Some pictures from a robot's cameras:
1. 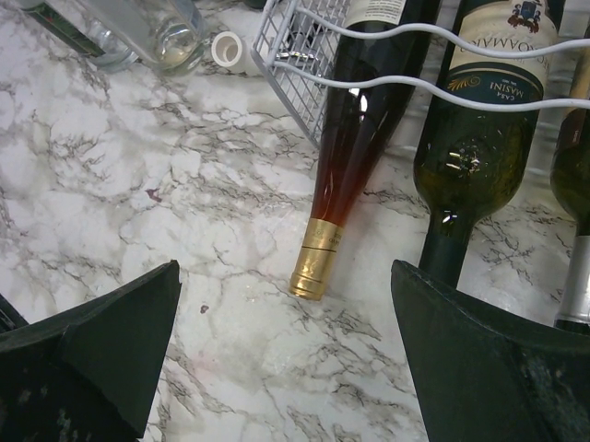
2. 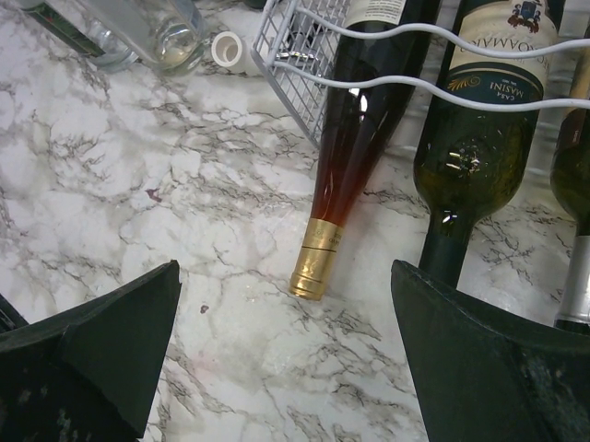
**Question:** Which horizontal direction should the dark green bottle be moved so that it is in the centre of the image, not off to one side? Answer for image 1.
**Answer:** left

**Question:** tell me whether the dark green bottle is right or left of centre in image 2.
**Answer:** right

